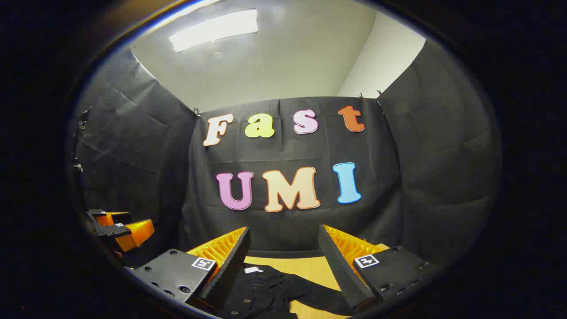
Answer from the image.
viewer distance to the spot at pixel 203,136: 1059 mm.
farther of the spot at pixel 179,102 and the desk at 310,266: The spot at pixel 179,102.
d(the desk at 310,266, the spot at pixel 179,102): 1639 mm.
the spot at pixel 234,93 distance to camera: 1951 mm.
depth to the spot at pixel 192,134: 1086 mm.
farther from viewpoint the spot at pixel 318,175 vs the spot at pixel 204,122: The spot at pixel 204,122.
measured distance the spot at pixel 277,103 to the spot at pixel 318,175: 741 mm.
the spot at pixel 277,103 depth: 1086 mm.
